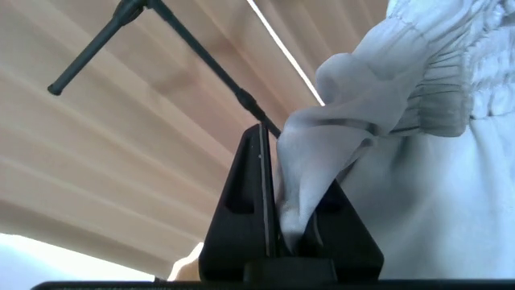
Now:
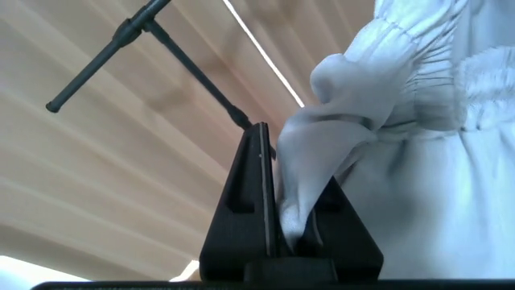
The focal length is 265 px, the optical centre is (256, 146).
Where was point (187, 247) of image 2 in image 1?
[192, 229]
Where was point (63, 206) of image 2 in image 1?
[70, 188]
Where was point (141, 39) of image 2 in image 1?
[143, 17]
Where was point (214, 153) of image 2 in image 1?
[220, 137]
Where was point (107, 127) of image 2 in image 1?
[111, 109]
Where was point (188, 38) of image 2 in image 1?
[194, 16]
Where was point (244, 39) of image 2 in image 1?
[252, 17]
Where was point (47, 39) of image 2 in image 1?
[45, 15]
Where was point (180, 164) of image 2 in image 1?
[186, 148]
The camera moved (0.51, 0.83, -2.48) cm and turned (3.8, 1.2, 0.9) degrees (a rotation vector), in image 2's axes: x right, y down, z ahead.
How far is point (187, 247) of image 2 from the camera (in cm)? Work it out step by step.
In image 1: (192, 229)
Lens distortion: small
Without the rotation = (192, 229) rotated by (-3.8, -1.2, -0.9) degrees = (186, 250)
Shift in y = 250 - 247 = 3 px, too small to triangulate
Depth by eye ≈ 144.8 cm
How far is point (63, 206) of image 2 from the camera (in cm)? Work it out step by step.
In image 1: (70, 188)
Lens distortion: small
Without the rotation = (70, 188) rotated by (-3.8, -1.2, -0.9) degrees = (60, 210)
Shift in y = 210 - 206 = 4 px, too small to triangulate
Depth by eye ≈ 108.6 cm
